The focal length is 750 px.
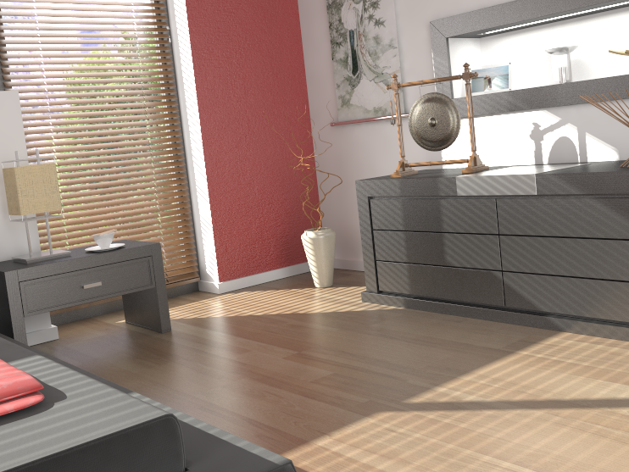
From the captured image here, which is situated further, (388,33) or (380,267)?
(388,33)

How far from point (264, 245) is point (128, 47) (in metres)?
1.38

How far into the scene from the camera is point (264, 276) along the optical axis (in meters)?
4.56

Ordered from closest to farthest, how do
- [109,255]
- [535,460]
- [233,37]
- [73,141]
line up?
1. [535,460]
2. [109,255]
3. [73,141]
4. [233,37]

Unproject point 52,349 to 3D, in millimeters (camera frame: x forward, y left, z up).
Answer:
(3514, 1197, -517)

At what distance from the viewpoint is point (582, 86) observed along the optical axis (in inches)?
127

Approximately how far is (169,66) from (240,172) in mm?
733

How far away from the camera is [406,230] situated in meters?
3.45

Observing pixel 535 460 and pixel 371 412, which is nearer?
pixel 535 460

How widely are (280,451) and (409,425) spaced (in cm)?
37

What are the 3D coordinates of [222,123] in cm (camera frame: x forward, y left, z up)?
(436, 53, 66)

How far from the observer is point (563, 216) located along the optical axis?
2790mm

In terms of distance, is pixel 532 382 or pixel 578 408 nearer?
pixel 578 408

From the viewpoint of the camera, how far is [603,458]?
1796 mm

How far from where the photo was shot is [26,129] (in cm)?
392

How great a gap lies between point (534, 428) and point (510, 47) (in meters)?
2.35

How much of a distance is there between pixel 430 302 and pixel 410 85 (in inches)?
40.7

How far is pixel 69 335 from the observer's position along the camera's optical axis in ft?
12.3

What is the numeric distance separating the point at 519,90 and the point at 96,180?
2259 mm

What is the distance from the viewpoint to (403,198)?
11.4ft

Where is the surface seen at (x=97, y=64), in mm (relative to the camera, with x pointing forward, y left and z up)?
(4136, 1192, 941)

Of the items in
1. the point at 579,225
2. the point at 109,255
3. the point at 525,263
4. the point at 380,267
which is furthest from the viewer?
the point at 380,267

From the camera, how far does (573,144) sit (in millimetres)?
3327
